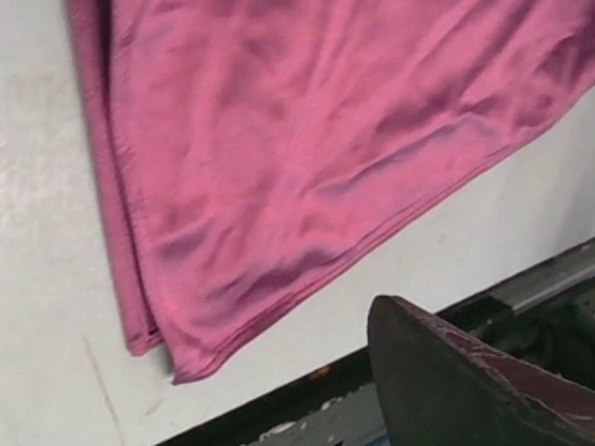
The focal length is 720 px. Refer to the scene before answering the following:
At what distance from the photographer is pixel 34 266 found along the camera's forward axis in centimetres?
22.0

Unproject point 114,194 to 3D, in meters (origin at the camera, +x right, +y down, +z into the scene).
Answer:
(-0.061, -0.009, 0.230)

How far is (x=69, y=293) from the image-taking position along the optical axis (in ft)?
0.77

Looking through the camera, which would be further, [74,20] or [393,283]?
[393,283]

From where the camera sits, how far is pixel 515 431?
92 mm

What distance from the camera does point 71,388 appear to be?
0.26 metres

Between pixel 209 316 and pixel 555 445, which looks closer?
pixel 555 445

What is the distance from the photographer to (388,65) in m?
0.31

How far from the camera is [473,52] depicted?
354 mm

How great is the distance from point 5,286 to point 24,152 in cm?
4.5

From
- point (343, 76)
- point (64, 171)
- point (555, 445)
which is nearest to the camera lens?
point (555, 445)

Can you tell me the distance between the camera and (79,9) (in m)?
0.19

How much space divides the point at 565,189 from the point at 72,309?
0.38 metres

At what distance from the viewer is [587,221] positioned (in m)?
0.58

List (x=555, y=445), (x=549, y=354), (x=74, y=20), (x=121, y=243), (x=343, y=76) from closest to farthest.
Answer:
(x=555, y=445) < (x=74, y=20) < (x=121, y=243) < (x=343, y=76) < (x=549, y=354)

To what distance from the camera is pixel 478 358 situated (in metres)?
0.11

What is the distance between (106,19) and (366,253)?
7.87 inches

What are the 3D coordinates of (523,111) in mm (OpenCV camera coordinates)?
(119, -61, 417)

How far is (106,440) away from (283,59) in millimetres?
166

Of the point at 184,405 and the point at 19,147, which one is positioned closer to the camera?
the point at 19,147

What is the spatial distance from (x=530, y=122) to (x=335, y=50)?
0.18 m

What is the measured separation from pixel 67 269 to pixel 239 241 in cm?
7.9

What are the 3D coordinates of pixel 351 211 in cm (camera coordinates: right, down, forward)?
(2.3, -0.5, 34.1)
